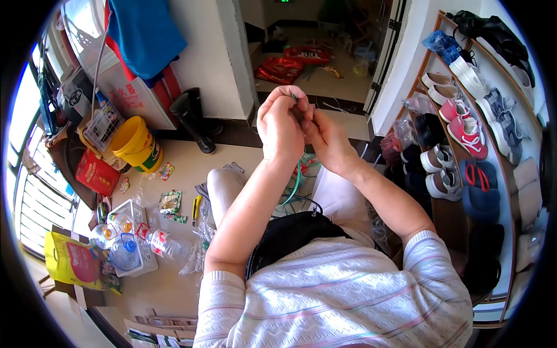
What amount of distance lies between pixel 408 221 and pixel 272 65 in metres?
1.681

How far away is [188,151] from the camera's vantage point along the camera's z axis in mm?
1121

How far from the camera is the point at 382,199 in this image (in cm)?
25.3

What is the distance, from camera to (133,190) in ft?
3.267

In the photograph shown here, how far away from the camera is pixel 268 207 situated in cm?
26.0

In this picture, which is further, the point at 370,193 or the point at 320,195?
the point at 320,195

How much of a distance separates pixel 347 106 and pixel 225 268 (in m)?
1.315

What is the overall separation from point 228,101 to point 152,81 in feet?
1.582

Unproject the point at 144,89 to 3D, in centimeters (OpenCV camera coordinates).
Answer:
(-77.5, -44.2, 71.7)

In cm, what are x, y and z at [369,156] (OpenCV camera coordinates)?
(57.5, -7.8, 106.6)

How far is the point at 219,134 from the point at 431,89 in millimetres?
1240

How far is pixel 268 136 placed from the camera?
221mm

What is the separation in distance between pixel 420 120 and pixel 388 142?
339 mm

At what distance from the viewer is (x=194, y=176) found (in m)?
1.038

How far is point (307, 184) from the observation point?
967 millimetres

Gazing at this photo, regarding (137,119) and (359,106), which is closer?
(137,119)

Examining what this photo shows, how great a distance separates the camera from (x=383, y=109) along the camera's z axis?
90.0cm

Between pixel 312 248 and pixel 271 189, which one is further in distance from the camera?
pixel 312 248

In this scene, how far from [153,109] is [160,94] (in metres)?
0.125

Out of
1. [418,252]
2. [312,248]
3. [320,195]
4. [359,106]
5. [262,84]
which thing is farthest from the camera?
[262,84]

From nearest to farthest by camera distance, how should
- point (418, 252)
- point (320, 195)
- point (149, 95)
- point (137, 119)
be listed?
point (418, 252), point (320, 195), point (149, 95), point (137, 119)

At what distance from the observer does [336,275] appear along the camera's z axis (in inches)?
8.07

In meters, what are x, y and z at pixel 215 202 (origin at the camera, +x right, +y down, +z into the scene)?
(-0.194, 0.101, 0.491)
